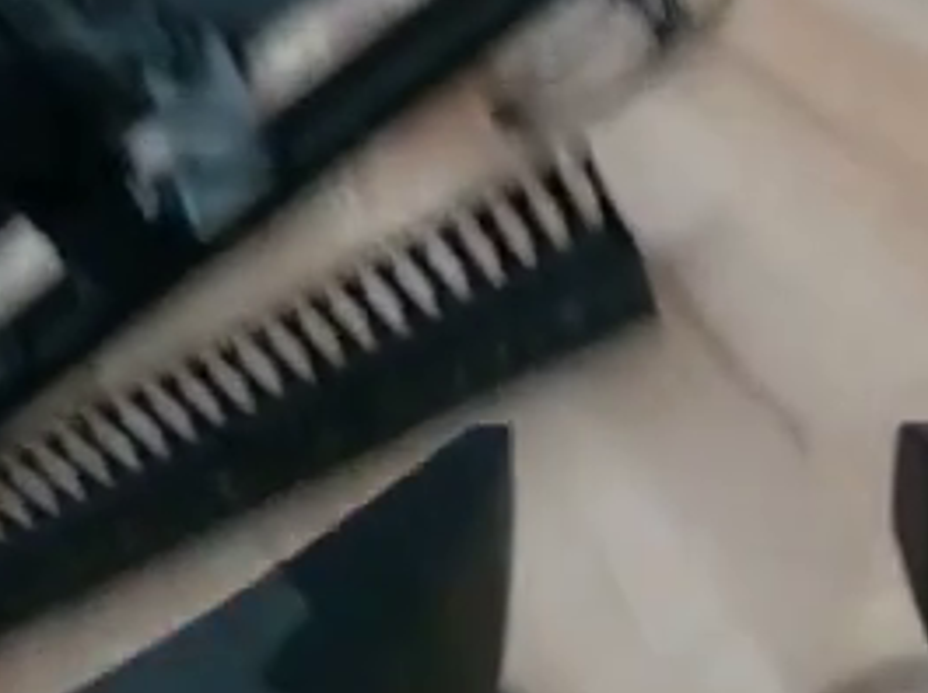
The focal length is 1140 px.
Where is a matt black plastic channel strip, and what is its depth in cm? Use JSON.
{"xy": [509, 281], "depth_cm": 37.5}
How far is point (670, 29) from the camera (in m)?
0.481
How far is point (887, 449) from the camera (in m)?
0.309
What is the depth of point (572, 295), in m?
0.378
